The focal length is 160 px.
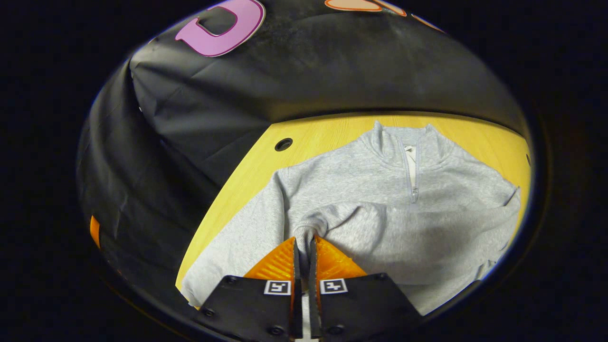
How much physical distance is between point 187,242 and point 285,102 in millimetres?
894

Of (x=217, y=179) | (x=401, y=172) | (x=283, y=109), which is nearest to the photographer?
(x=401, y=172)

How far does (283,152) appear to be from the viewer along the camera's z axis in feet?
1.217

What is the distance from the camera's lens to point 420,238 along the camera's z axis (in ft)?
0.410

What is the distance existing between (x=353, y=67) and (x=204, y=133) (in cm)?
53.8

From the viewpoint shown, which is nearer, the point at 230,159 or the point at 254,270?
the point at 254,270

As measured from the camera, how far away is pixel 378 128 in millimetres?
273

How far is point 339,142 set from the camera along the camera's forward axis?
317 mm

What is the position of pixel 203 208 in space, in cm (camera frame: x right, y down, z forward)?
(-60.9, 23.1, 76.0)

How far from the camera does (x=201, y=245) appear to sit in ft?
0.826

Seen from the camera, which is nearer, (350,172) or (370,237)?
(370,237)

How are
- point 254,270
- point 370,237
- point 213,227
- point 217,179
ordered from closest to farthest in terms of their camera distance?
point 254,270 → point 370,237 → point 213,227 → point 217,179

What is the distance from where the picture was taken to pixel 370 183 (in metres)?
0.217

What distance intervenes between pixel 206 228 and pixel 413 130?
516 millimetres

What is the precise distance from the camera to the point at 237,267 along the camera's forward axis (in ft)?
0.576

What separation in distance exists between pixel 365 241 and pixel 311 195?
120 millimetres

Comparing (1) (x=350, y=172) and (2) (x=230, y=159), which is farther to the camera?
(2) (x=230, y=159)

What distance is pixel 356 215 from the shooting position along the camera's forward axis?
0.173m

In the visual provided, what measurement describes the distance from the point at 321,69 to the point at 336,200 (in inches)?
12.66

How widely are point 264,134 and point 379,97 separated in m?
0.367

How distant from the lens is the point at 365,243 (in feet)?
0.476

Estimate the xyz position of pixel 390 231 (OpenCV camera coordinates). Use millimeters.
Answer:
(103, 77, 148)

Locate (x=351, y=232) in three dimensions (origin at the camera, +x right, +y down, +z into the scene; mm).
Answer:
(56, 77, 161)
